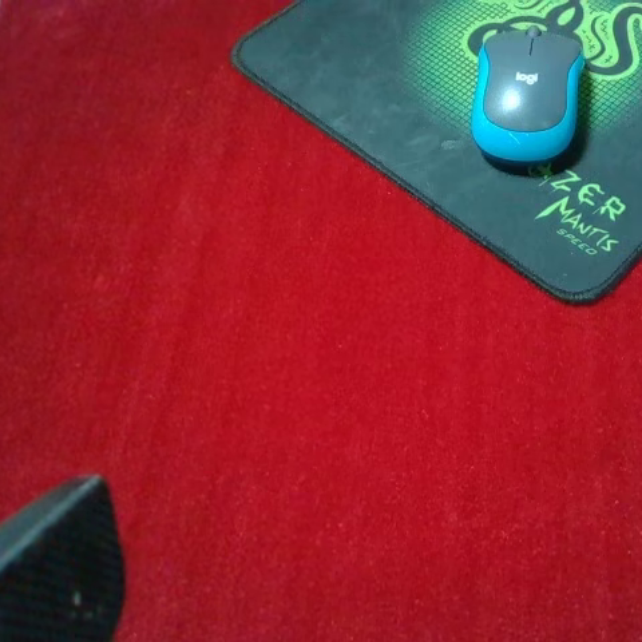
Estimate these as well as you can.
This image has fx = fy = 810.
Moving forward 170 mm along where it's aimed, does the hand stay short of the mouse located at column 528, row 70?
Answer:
yes
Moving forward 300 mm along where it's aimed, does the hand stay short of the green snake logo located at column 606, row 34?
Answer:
yes
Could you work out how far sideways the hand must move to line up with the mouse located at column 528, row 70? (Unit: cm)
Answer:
right: 5.2 cm
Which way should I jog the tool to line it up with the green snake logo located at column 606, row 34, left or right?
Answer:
right
